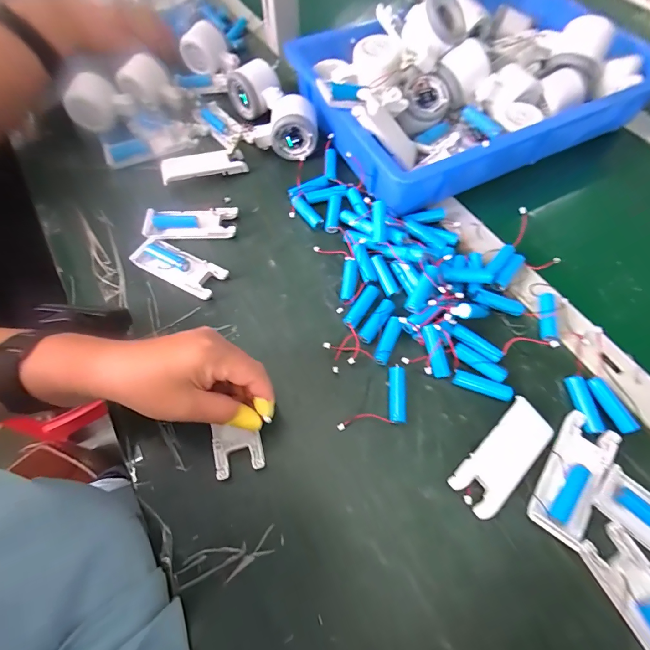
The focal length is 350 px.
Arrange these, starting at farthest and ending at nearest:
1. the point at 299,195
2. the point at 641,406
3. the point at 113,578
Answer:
the point at 299,195
the point at 641,406
the point at 113,578

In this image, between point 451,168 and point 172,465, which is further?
point 451,168

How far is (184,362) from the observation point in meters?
0.246

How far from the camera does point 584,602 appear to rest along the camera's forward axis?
9.96 inches

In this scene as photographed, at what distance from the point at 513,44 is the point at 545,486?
531 millimetres

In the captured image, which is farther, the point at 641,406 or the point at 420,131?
the point at 420,131

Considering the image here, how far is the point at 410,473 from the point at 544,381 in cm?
16.0

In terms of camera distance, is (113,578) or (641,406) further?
(641,406)

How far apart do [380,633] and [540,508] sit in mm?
157

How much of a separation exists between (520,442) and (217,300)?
1.040 ft

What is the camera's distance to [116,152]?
0.459 meters

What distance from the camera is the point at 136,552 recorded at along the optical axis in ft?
0.797

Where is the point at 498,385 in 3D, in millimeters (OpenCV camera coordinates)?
(161, 56, 325)

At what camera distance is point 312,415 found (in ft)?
1.066

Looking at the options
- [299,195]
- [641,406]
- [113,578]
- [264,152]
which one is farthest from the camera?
[264,152]

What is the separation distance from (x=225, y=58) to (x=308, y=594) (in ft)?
2.177

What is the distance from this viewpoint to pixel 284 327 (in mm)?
361

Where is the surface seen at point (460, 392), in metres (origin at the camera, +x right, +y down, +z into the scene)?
(0.129, 0.064, 0.333)

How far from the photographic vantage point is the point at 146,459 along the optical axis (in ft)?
1.003

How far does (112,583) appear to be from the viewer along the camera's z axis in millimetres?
221

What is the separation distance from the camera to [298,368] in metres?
0.342

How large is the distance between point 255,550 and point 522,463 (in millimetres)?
228

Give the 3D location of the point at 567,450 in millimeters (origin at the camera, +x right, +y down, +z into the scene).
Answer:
(208, 107, 301)
